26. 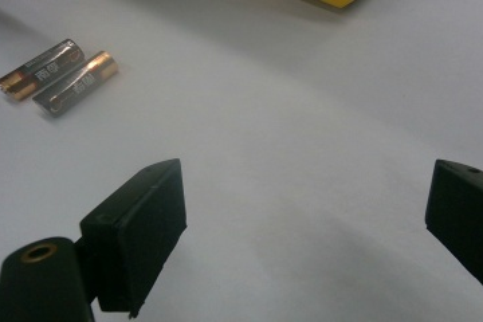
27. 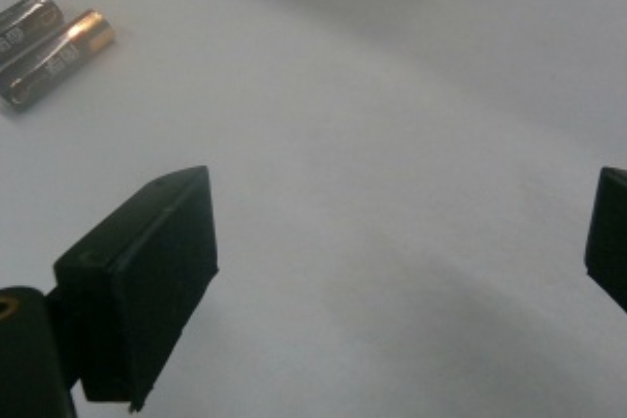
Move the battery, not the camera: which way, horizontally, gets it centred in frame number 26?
right
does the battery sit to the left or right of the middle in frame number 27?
left
